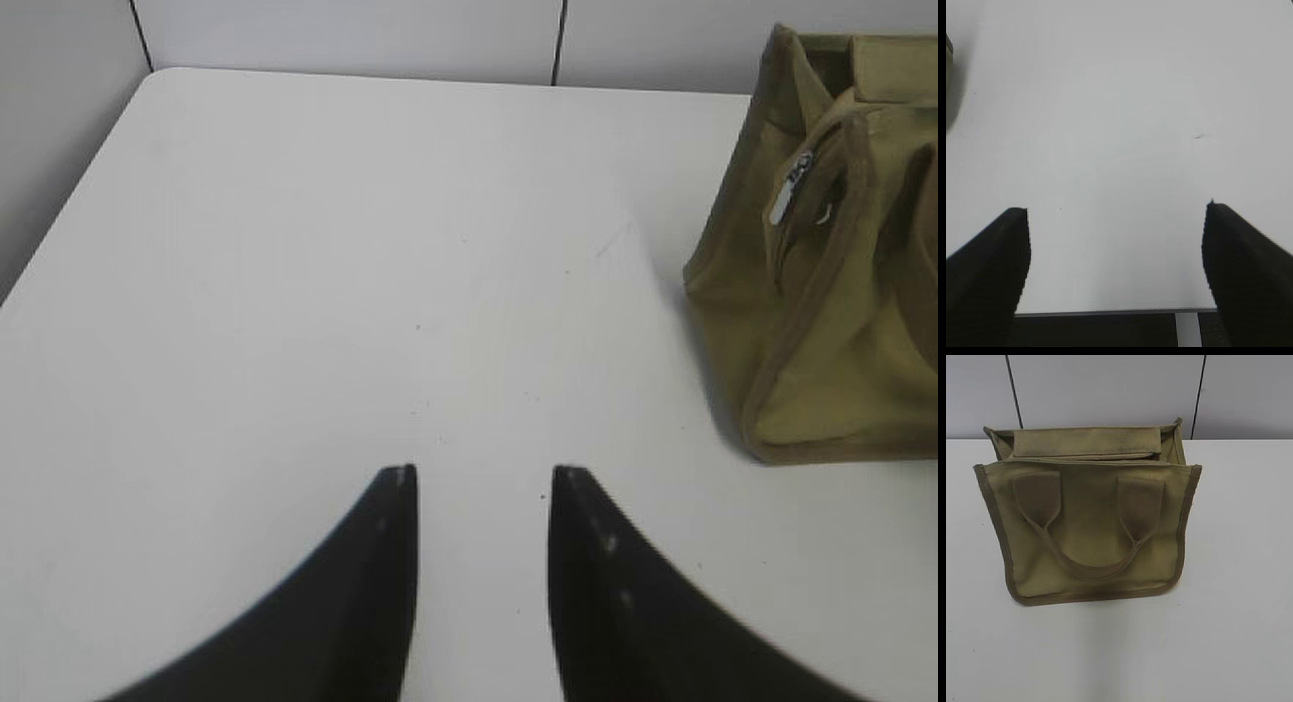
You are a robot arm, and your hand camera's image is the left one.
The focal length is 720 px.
Taken left-right from the claw, the bag seen at 835,293 is located 172mm right.
Along the gripper's pointing direction, the bag seen at 835,293 lies ahead of the fingertips by 235mm.
